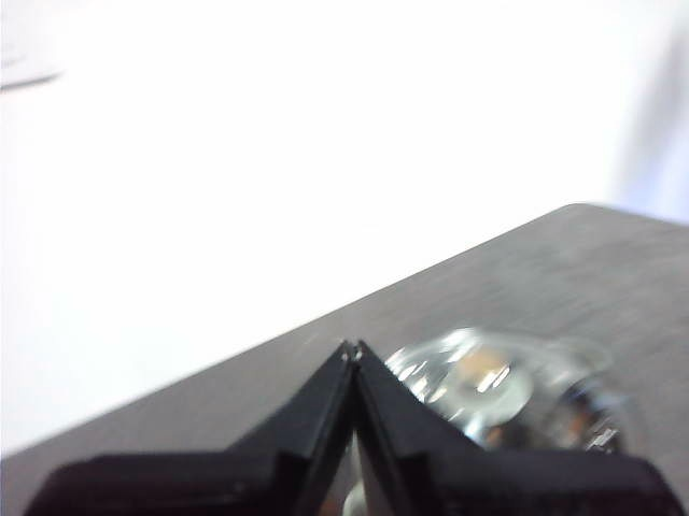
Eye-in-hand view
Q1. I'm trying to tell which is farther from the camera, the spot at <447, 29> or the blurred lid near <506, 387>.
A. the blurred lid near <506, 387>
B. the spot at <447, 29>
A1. B

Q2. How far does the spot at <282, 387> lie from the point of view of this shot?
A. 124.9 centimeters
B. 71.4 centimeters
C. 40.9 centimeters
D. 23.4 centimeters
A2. B

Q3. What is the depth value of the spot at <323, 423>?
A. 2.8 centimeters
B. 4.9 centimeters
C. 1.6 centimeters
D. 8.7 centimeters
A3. D

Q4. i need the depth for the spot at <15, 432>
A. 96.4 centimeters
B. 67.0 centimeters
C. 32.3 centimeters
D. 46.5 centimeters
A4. B

